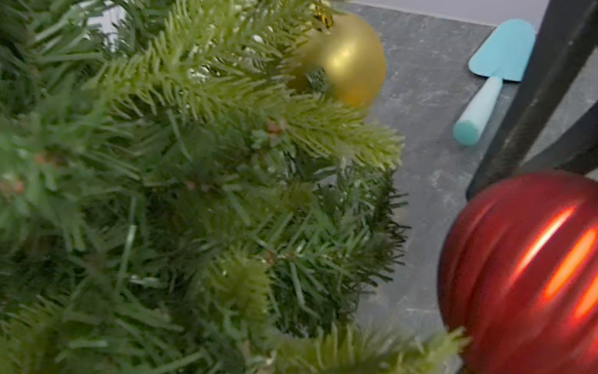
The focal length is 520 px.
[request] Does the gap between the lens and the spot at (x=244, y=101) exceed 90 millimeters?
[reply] Yes.
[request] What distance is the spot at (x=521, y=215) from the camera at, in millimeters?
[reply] 109 millimeters.
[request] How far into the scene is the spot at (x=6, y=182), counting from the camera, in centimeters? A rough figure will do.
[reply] 9 centimeters.
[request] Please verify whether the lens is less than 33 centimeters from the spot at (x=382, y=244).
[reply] Yes.
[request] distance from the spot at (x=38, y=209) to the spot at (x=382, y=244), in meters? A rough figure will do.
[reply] 0.14 meters.
